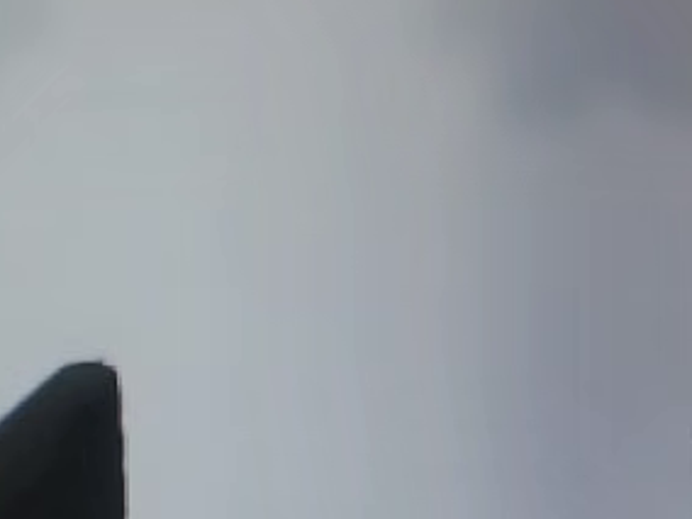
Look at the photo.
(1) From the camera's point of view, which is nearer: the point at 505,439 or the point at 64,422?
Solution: the point at 64,422
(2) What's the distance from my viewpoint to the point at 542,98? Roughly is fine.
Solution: 13 in
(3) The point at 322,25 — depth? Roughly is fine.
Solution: 13 in
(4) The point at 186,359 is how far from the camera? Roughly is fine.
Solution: 13 in
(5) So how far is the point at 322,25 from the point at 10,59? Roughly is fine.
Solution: 3 in
